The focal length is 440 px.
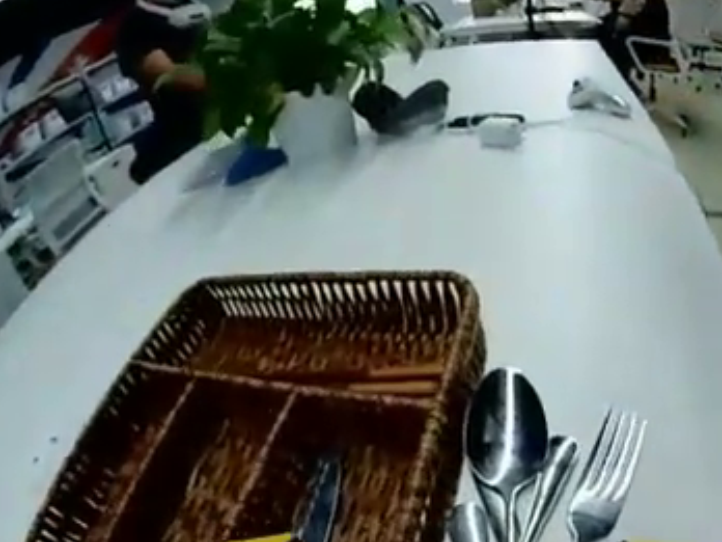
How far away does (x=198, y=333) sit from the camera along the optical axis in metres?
0.37

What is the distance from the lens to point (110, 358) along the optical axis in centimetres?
42.0

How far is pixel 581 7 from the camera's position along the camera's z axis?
208.6cm

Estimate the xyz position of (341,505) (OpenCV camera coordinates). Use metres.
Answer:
(-0.015, 0.122, 0.209)

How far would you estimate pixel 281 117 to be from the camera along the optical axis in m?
0.67

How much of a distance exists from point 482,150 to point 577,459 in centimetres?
45.5

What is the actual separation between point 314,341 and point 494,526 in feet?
0.62

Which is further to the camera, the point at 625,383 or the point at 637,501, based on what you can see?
the point at 625,383

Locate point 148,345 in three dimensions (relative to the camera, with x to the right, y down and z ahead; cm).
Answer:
(-17.4, 5.2, 32.0)

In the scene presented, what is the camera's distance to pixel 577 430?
8.06 inches

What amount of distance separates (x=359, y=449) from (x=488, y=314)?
0.443 ft

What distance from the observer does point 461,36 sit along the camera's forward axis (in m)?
2.85

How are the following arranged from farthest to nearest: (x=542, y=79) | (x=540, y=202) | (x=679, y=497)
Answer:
(x=542, y=79)
(x=540, y=202)
(x=679, y=497)

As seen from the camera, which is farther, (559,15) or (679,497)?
(559,15)

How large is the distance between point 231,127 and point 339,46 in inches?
7.97

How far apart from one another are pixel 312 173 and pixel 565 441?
1.809 feet

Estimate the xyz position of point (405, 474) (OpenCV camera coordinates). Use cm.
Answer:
(2.0, 10.6, 21.2)

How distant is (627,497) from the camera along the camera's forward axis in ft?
0.53

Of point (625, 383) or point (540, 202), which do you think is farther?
point (540, 202)

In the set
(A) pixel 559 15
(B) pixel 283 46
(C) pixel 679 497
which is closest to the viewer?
(C) pixel 679 497

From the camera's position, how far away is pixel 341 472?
224 millimetres

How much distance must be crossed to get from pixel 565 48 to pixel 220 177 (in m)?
1.15

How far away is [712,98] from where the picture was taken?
2.63 m
